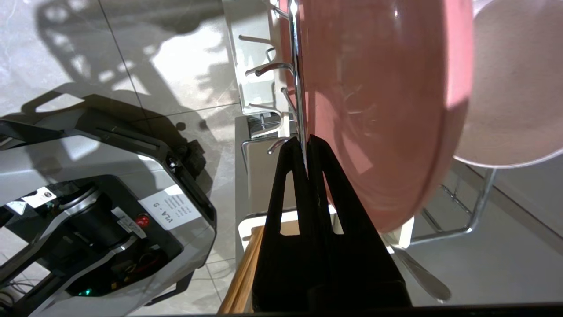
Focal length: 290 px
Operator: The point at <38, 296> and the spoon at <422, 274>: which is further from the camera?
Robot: the point at <38, 296>
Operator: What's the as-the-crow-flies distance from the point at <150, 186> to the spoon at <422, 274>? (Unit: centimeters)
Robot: 52.2 cm
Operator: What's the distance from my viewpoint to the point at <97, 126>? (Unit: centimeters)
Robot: 58.2 cm
